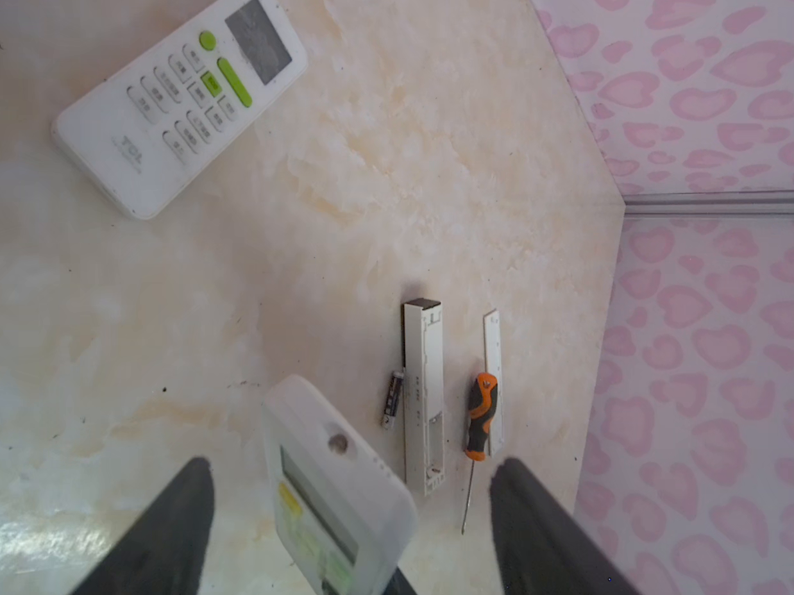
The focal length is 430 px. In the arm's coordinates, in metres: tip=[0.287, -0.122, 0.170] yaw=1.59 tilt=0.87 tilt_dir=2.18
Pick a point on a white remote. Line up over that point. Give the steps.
White remote: at (147, 129)
Going straight down, the gripper lands at: (110, 345)
Error right in the picture ≈ 0.011 m
Error up in the picture ≈ 0.096 m
Picture right, in the arm's axes = (cos(yaw), sin(yaw)) = (cos(1.59), sin(1.59)) = (-0.019, 1.000)
Picture up, in the arm's axes = (-sin(yaw), cos(yaw)) = (-1.000, -0.019)
Move = error right × picture right + error up × picture up = 0.011 × (-0.019, 1.000) + 0.096 × (-1.000, -0.019) = (-0.096, 0.009) m
Goal = tip + move = (0.287, -0.122) + (-0.096, 0.009) = (0.191, -0.113) m
Length of the move = √((-0.096)² + 0.009²) = 0.096 m
Lined up to begin with (within 0.02 m)? 0.096 ≥ 0.02, so no
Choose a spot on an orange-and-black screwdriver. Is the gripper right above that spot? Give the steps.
Orange-and-black screwdriver: at (485, 391)
Going straight down, the gripper lands at: (110, 345)
Error right in the picture ≈ 0.330 m
Error up in the picture ≈ -0.099 m
Picture right, in the arm's axes = (cos(yaw), sin(yaw)) = (cos(1.59), sin(1.59)) = (-0.019, 1.000)
Picture up, in the arm's axes = (-sin(yaw), cos(yaw)) = (-1.000, -0.019)
Move = error right × picture right + error up × picture up = 0.330 × (-0.019, 1.000) + (-0.099) × (-1.000, -0.019) = (0.093, 0.332) m
Goal = tip + move = (0.287, -0.122) + (0.093, 0.332) = (0.380, 0.210) m
Length of the move = √(0.093² + 0.332²) = 0.345 m
Lined up (within 0.02 m)? 0.345 ≥ 0.02, so no
